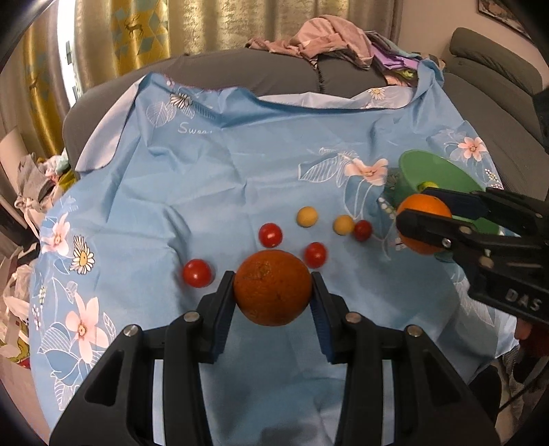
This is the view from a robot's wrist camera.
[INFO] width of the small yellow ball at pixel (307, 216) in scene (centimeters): 2.7
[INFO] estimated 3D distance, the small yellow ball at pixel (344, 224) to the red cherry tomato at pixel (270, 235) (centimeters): 9.5
